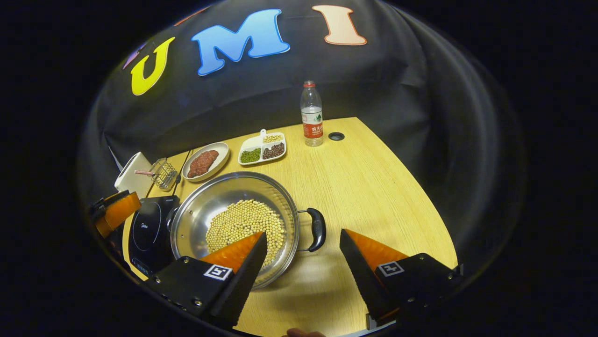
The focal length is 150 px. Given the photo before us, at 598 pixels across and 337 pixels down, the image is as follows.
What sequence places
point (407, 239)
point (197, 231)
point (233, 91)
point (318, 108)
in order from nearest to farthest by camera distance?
point (407, 239) < point (197, 231) < point (318, 108) < point (233, 91)

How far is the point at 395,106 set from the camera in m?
0.502

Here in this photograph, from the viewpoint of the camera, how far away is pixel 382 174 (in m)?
0.340

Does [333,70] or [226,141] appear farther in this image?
[226,141]

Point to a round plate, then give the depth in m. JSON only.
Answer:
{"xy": [205, 162], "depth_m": 0.459}

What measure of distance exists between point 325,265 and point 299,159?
0.315 m

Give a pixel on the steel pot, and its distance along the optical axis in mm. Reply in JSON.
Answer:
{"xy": [234, 219], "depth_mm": 301}

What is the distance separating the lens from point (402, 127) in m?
0.545

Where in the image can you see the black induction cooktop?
[149,229]

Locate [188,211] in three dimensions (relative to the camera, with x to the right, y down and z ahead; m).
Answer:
(-0.254, 0.102, 0.262)

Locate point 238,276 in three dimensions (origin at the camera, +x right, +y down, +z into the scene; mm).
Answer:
(-38, 74, 66)

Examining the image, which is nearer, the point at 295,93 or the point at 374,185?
the point at 374,185

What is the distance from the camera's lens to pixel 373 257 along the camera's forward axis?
0.084 meters

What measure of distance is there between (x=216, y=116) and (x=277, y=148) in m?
0.321

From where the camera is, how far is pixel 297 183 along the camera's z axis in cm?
36.1

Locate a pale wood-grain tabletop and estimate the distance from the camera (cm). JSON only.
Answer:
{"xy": [374, 187], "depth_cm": 31.6}

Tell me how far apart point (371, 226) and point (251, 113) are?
0.574 metres

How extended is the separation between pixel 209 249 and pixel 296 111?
582mm

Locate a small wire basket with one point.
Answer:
(165, 173)

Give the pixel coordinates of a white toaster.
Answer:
(133, 175)

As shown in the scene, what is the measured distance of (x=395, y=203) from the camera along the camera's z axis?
0.894 feet

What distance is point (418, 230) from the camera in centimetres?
21.0

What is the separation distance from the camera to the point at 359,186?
32.6cm
